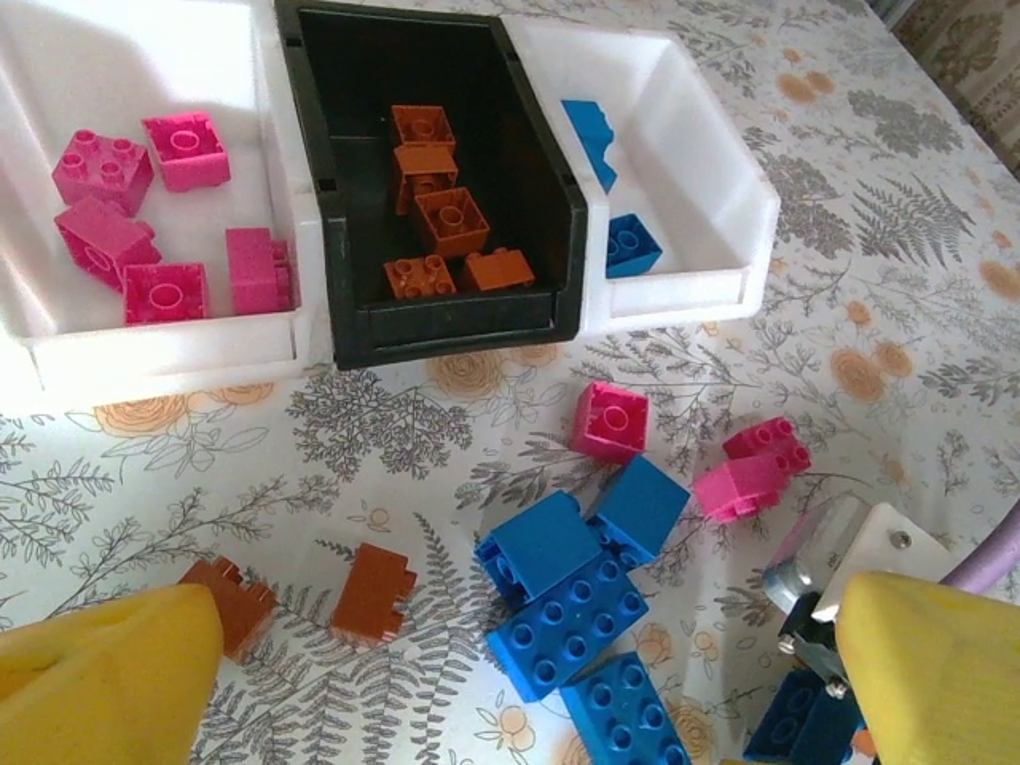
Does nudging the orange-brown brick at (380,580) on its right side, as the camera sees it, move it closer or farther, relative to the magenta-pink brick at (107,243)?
closer
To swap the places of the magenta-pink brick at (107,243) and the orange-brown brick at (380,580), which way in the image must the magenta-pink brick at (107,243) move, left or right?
right
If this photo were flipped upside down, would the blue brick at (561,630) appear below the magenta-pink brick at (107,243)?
no
